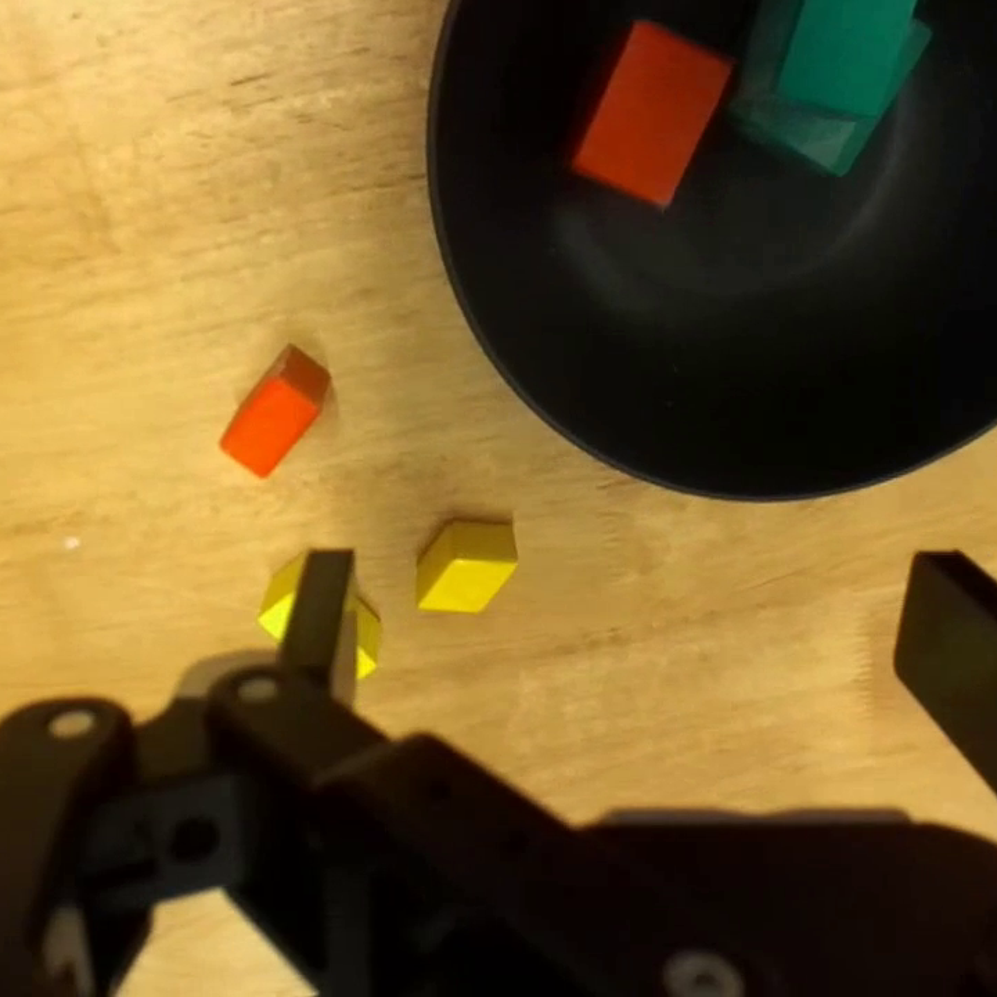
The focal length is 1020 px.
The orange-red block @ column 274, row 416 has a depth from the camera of 281 mm.
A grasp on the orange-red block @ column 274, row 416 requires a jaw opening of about 19 mm.
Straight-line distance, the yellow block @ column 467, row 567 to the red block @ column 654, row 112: 137 mm.
